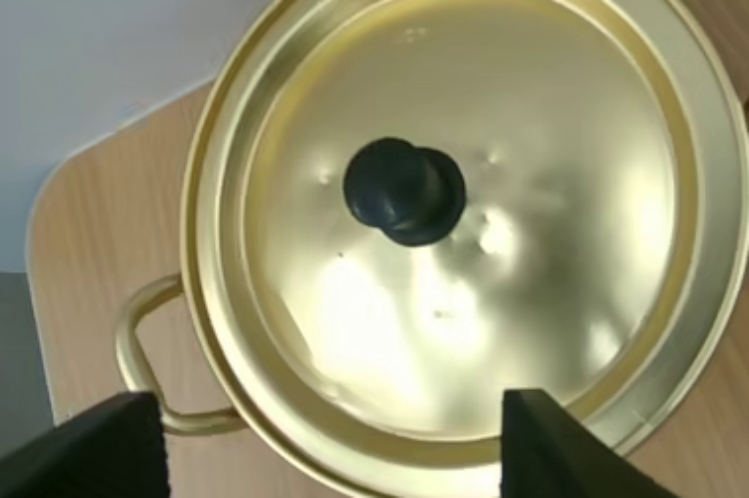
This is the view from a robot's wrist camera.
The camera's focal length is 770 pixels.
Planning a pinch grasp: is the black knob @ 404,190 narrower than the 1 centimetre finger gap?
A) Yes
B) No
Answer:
B
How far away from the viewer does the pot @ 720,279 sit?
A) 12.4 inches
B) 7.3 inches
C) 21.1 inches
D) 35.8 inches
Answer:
B
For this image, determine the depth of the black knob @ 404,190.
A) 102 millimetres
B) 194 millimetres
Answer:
B
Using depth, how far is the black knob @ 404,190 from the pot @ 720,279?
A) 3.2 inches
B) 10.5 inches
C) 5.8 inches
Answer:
A
